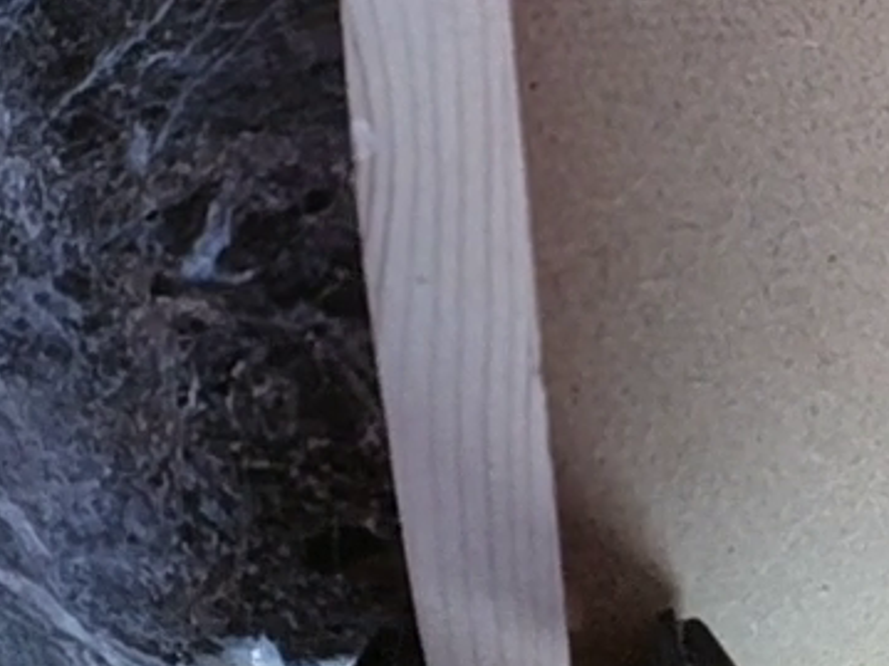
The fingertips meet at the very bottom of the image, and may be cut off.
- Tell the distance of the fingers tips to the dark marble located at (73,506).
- 0.061 metres
